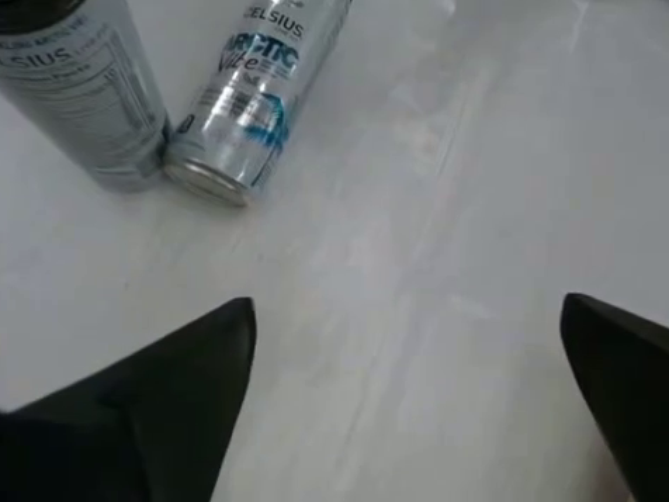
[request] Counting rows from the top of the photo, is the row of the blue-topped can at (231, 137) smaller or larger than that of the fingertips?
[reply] The row number is smaller for the blue-topped can at (231, 137).
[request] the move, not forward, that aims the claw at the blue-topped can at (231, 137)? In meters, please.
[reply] Depth aside, aligning with the blue-topped can at (231, 137) needs a move of 0.084 m to the left and 0.026 m up.
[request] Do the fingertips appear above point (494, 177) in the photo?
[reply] No.
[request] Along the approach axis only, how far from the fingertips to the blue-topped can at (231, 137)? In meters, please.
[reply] The approach-axis offset between the TCP and the blue-topped can at (231, 137) is 0.156 m.
